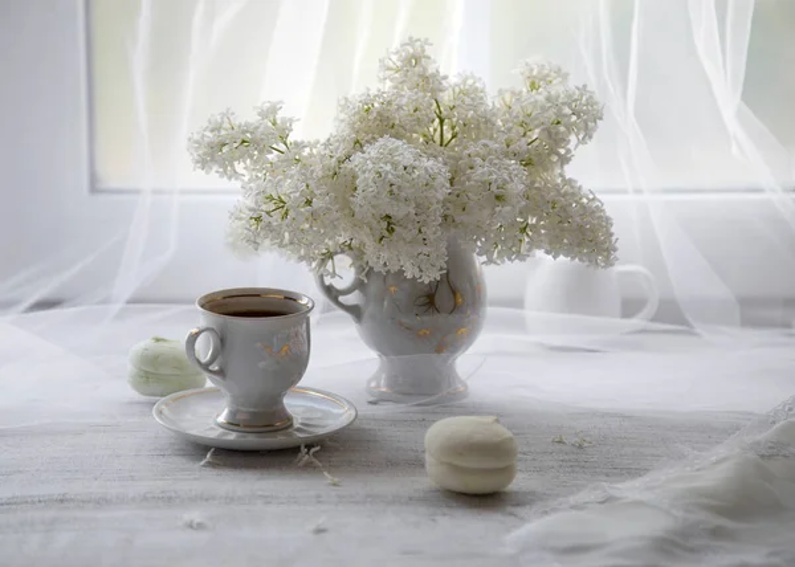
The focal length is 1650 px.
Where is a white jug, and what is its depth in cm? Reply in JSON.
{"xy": [586, 289], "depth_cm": 136.9}
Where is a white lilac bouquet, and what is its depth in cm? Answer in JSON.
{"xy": [416, 171], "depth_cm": 106.1}
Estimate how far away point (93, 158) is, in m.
1.522
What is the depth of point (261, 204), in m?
1.107
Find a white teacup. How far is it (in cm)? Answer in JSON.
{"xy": [252, 353], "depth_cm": 110.3}
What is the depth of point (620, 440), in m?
1.152
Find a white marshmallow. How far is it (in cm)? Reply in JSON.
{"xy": [471, 455], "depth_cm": 103.1}
